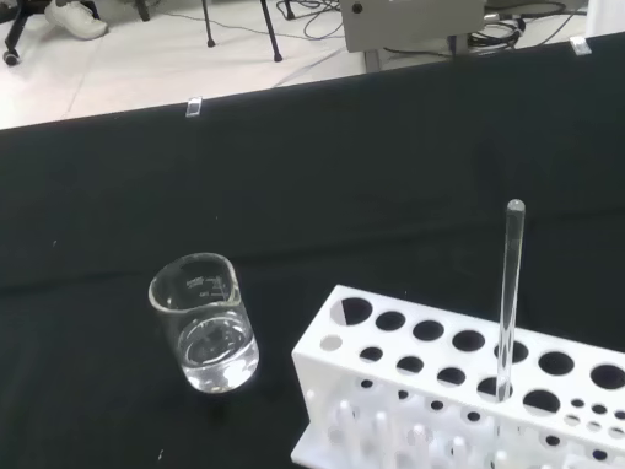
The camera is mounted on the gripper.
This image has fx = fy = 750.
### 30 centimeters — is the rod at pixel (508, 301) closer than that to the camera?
no

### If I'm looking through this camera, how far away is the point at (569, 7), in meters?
2.704 meters

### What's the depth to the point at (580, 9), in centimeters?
268.9 centimeters

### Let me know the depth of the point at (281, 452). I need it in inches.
22.1 inches

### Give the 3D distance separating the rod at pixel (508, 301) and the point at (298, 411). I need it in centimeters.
25.2 centimeters

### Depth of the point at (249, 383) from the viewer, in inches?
24.3 inches

